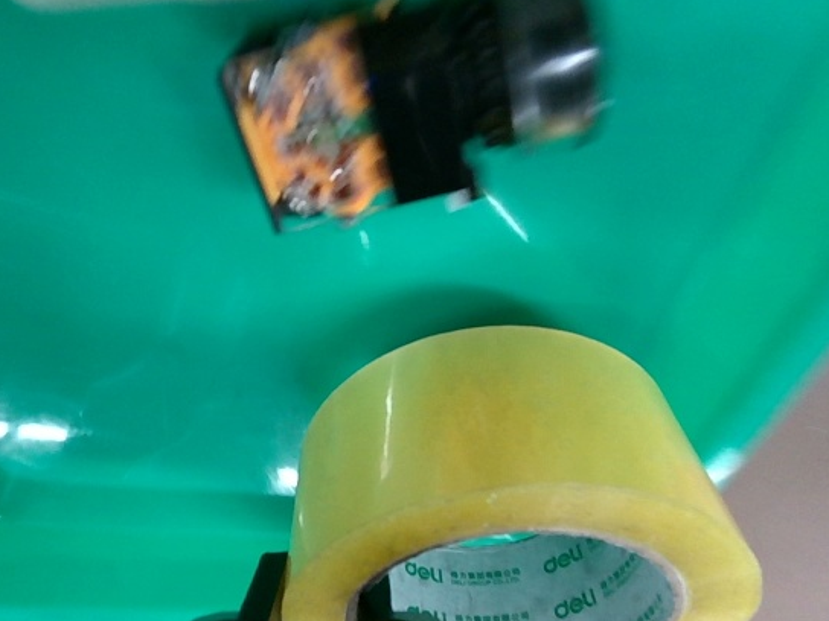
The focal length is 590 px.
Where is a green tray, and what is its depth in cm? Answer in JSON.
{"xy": [107, 356], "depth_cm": 17.0}
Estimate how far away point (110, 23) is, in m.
0.12
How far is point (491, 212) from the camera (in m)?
0.15
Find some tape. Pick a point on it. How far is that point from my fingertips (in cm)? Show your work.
Where the fingertips would meet: at (324, 587), depth ≈ 16.4 cm
Tape: at (511, 472), depth ≈ 11.2 cm
Ahead = object depth - fingertip depth = 11.2 - 16.4 = -5.2 cm
Right of the fingertips ≈ 3.9 cm
Down from the fingertips ≈ -4.2 cm
Total distance = sqrt(ahead^2 + right^2 + down^2) = sqrt((-5.2)^2 + 3.9^2 + (-4.2)^2) = 7.7 cm
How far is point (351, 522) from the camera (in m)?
0.12
